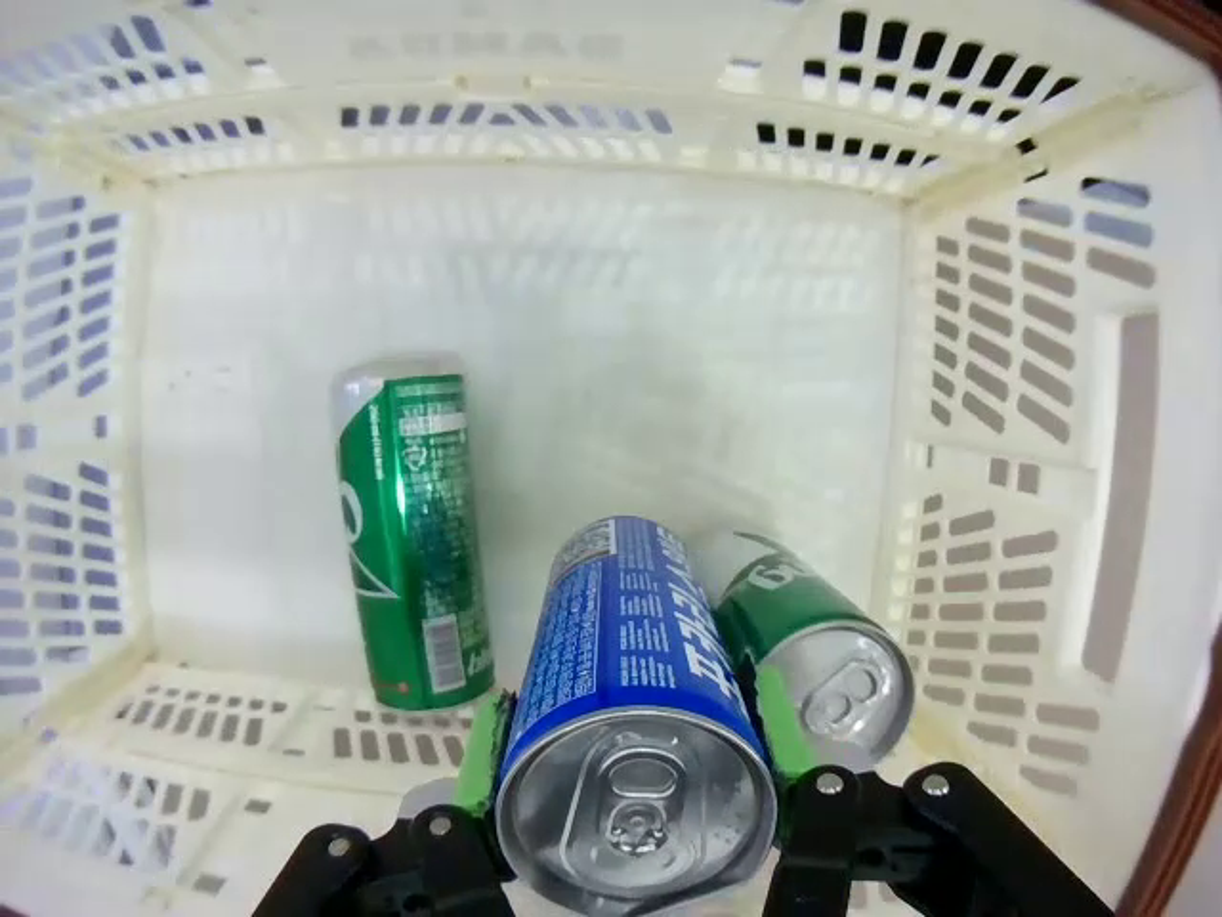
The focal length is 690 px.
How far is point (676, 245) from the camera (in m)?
0.283
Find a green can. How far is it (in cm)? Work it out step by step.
Position in the image: (411, 545)
Edge pixels: (350, 550), (476, 537)
Size in the image = sqrt((476 - 350)^2 + (550 - 537)^2) = 127 px
Actual size ≈ 4.8 cm
Depth = focal length * actual size / size in the image = 690 * 4.8 / 127 = 26.1 cm
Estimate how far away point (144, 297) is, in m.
0.269
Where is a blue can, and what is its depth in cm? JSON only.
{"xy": [642, 688], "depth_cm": 10.5}
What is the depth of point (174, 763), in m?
0.207
